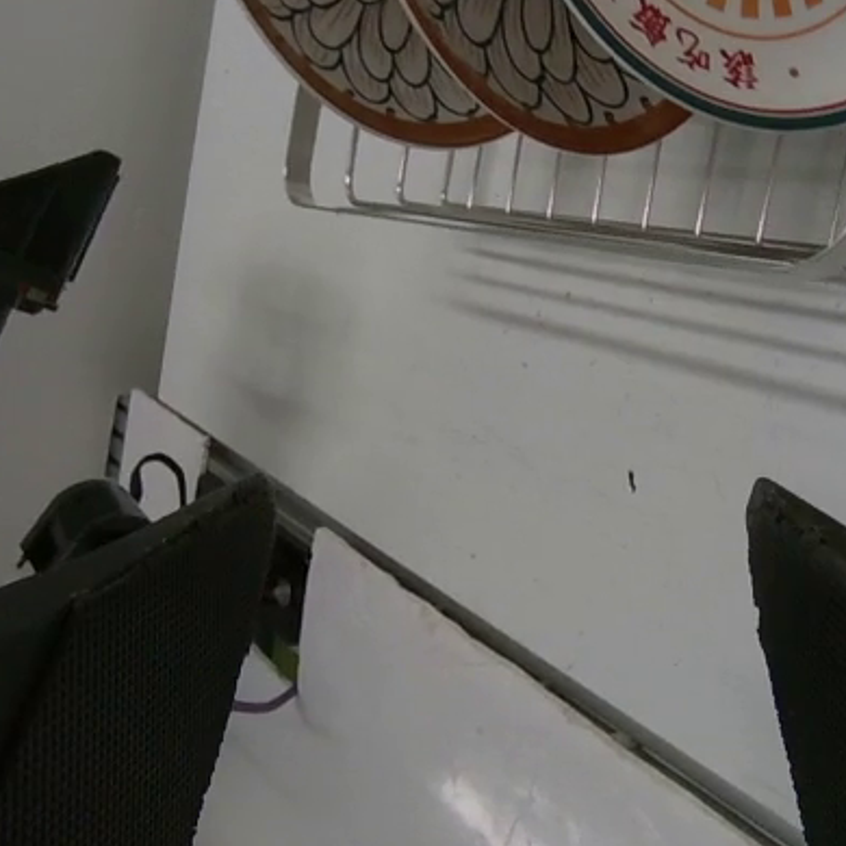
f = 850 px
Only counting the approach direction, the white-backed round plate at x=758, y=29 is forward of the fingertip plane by 176 millimetres.
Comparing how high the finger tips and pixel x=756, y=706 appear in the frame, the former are higher.
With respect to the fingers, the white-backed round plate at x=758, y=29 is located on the right.
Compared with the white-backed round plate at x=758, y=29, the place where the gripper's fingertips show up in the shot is lower.
